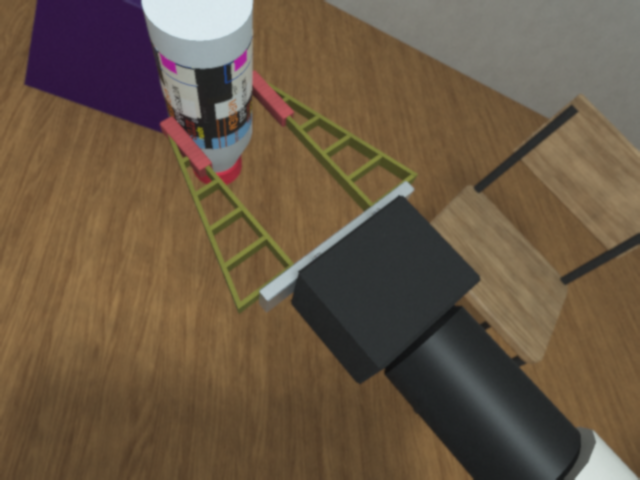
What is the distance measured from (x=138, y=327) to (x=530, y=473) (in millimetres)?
1202

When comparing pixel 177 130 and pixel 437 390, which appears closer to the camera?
pixel 437 390

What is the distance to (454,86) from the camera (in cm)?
312.0

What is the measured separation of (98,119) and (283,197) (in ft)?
2.08

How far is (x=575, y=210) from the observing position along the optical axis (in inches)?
56.50

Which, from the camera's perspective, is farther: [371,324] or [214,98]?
[214,98]

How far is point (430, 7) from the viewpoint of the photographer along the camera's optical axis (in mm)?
2911

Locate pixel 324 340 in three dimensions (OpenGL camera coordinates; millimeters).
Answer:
(2, -46, -231)

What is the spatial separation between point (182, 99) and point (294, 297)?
0.330 ft

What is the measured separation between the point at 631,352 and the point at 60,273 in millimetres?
2524

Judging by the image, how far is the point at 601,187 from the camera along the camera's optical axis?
1373 millimetres

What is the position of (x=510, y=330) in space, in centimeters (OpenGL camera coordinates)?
(47.5, -22.6, -126.6)

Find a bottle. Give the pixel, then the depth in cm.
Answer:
(206, 74), 20.7 cm

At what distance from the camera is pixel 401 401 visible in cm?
156.4

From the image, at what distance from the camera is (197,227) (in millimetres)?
1519

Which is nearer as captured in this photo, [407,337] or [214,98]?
[407,337]

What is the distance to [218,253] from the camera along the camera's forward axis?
21.9 centimetres

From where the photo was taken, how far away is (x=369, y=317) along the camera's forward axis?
0.649 ft
